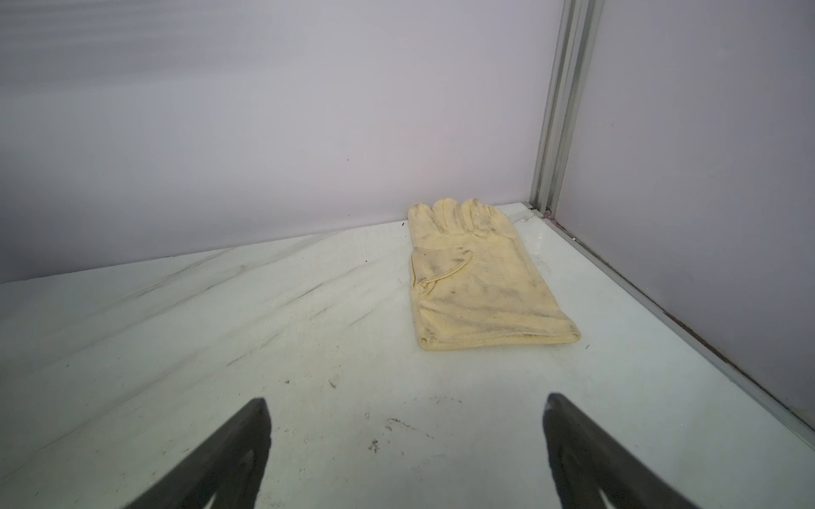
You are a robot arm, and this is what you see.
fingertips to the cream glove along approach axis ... 6.3 in
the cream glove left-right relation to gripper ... right
